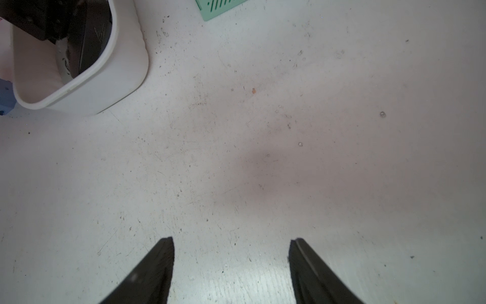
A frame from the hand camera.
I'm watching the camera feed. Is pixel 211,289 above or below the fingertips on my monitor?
below
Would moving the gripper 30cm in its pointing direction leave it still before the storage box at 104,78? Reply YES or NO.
NO
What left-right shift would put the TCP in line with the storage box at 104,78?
15.6cm left
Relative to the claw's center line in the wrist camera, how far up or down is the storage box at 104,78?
7.0cm up
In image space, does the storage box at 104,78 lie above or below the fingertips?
above
